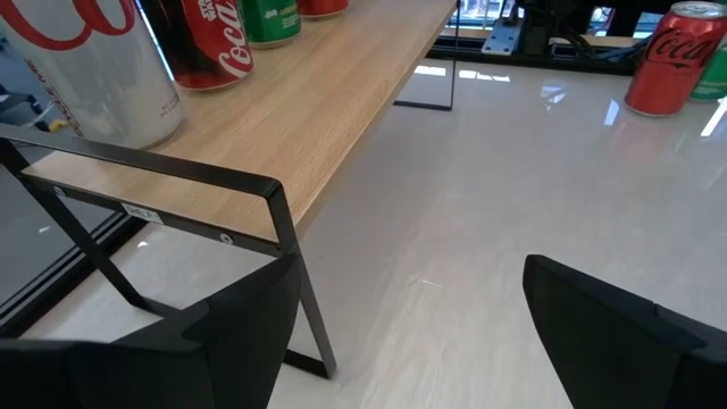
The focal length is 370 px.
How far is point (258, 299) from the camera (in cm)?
7.8
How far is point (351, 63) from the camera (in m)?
0.310
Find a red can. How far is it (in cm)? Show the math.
Position in the image: (693, 26)
Opposite edges: (650, 42), (702, 70)
Apparent size = √((702 - 650)² + (70 - 42)²) = 59 px
Physical size ≈ 6.5 cm
Distance = focal length · physical size / apparent size = 370 · 6.5 / 59 = 40.8 cm
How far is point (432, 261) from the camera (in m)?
0.335
